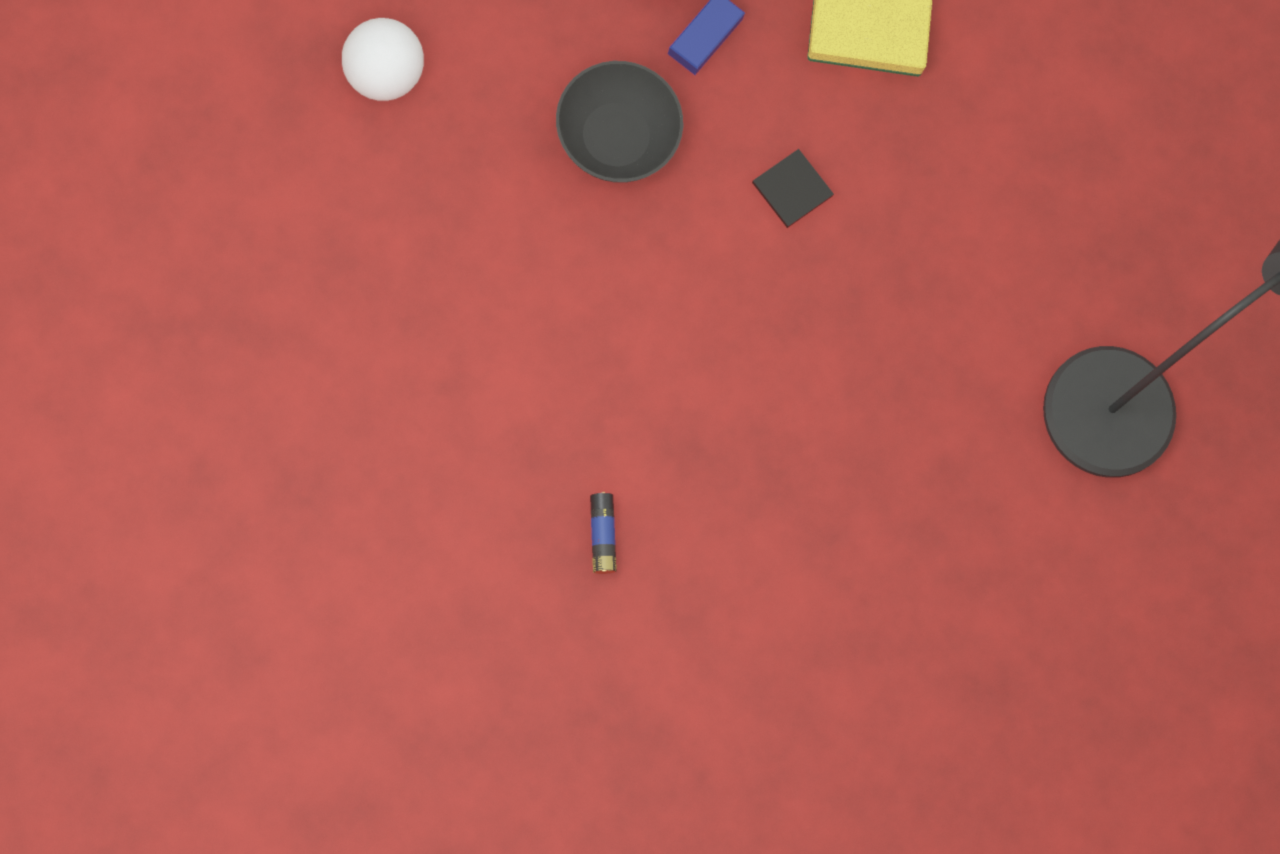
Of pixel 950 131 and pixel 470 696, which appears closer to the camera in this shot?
pixel 470 696

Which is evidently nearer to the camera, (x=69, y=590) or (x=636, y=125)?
(x=69, y=590)

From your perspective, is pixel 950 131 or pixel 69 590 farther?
pixel 950 131

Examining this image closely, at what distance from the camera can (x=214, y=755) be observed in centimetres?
217.0

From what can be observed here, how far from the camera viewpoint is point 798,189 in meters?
2.330

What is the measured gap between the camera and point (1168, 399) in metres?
2.305

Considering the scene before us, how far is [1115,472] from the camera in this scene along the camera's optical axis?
7.504 ft

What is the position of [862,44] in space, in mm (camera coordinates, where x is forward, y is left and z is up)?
(2348, -208, 358)

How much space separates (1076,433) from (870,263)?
0.246m

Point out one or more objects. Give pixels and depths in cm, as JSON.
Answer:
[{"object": "block", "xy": [705, 34], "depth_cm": 234.2}, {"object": "bowl", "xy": [619, 121], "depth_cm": 233.2}]

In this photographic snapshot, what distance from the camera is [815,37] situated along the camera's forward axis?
2346 millimetres

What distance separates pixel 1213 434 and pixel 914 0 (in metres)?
0.493

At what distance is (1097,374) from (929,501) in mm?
197

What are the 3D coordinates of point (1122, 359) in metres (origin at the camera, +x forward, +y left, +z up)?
(2.310, -0.445, 0.062)

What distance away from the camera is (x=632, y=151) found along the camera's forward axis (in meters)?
2.326

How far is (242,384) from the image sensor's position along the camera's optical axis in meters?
2.246

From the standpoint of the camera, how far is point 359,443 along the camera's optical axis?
2244 mm

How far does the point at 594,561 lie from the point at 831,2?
0.578m
